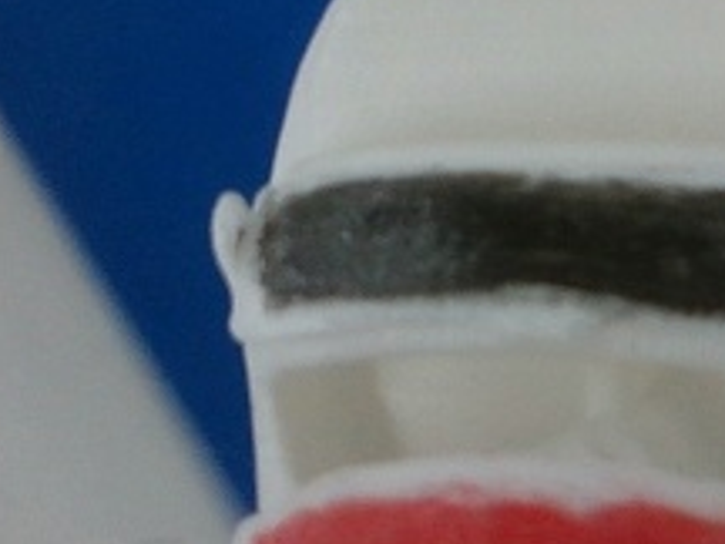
The spot at pixel (x=149, y=542) vs the spot at pixel (x=414, y=266): is the first one farther from the camera?
A) No
B) Yes
B
What's the range from the camera to the spot at pixel (x=159, y=468)?
A) 424 millimeters
B) 613 millimeters
C) 203 millimeters
D) 293 millimeters
C
need distance the spot at pixel (x=612, y=277) to the spot at pixel (x=625, y=199)
(in millimeters) No need to be exact.
6 millimeters.
